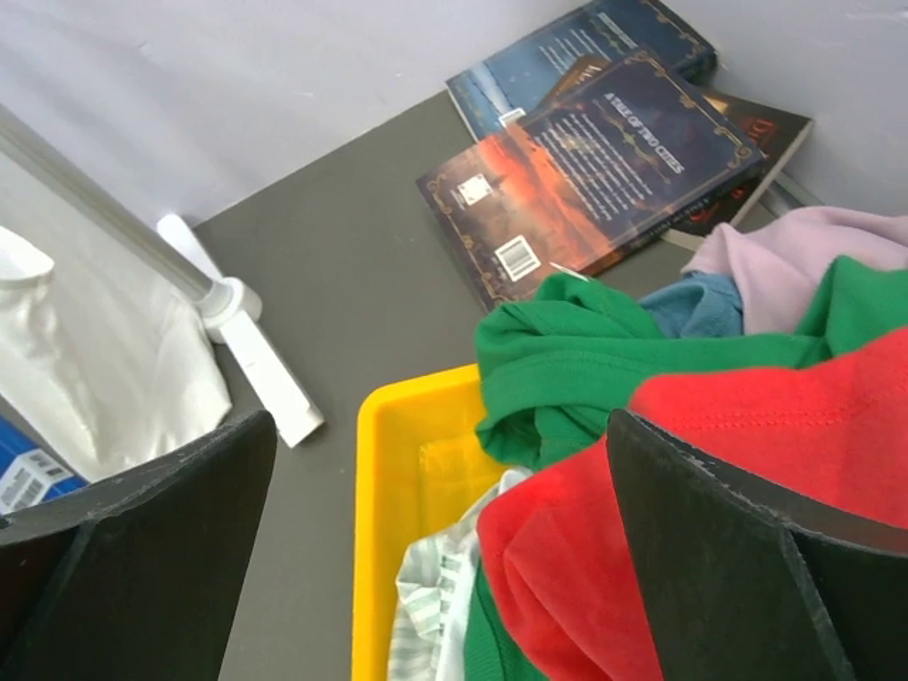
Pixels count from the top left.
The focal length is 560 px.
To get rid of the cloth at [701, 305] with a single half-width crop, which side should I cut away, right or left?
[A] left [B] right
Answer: [B]
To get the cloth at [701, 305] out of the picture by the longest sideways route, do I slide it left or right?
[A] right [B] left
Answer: [B]
